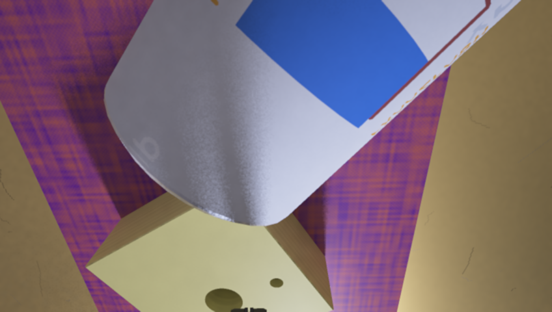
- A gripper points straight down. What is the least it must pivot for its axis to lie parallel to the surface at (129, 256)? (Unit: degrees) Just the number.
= 90
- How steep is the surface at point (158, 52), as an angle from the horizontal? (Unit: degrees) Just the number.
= 42
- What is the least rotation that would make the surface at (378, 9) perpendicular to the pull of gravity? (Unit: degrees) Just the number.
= 8
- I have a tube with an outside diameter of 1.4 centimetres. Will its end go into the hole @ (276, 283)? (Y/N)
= N
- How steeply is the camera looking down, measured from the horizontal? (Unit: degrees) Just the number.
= 63
